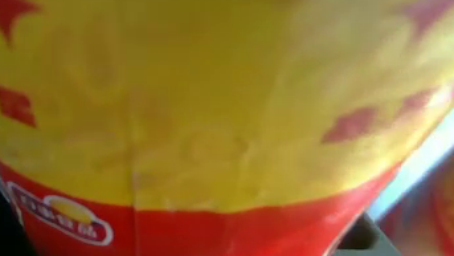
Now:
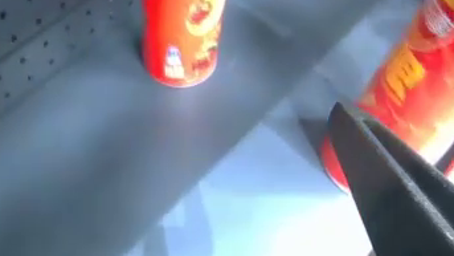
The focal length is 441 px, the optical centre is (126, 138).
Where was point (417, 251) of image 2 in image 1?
on the gripper
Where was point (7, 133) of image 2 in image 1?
out of view
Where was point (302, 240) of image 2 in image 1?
out of view
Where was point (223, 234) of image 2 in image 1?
out of view
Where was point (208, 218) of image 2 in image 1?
out of view
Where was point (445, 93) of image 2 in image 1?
out of view
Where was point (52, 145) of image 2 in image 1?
out of view
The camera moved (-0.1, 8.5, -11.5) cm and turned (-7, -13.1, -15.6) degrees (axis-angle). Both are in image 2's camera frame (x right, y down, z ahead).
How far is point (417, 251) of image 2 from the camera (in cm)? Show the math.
In image 1: it moves with the camera, so can't triangulate
Estimated depth ~ 8.8 cm
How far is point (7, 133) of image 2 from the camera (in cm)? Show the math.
In image 1: out of view, so can't triangulate
Estimated depth ~ 37.9 cm
